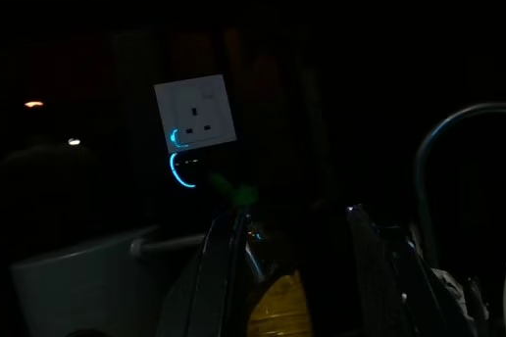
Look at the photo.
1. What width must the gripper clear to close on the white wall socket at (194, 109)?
Roughly 3.3 inches.
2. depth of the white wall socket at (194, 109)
Its depth is about 19.0 inches.
